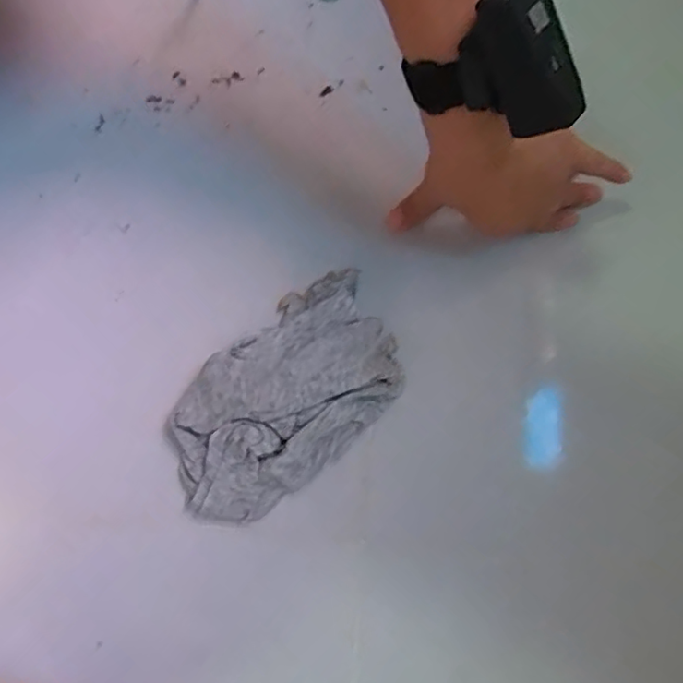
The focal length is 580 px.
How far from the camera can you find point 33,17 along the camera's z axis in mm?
488

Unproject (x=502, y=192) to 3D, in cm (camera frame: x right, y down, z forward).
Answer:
(10.9, -10.0, 38.8)

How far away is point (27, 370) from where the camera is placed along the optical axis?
0.46 m

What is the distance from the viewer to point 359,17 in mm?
495

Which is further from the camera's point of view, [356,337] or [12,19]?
[12,19]

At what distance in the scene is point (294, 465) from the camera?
397mm

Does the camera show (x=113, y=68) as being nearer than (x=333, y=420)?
No

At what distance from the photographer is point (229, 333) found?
463 mm

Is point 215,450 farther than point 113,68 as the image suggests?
No

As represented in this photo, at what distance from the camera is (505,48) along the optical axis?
267mm

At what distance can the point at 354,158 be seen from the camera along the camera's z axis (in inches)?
19.22

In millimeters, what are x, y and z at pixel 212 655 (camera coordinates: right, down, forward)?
(-94, 230, 421)

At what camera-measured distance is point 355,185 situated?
19.05 inches

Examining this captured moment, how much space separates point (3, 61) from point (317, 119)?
0.26 metres

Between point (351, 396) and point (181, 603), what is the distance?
0.21m

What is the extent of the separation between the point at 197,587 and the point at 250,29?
0.47 meters

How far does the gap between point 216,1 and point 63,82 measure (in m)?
0.15

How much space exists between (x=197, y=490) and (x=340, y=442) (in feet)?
0.34

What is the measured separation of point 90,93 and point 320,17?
0.21 metres

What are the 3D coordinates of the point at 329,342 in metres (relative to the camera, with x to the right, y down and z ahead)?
(-0.009, 0.001, 0.405)

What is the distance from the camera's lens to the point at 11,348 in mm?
461
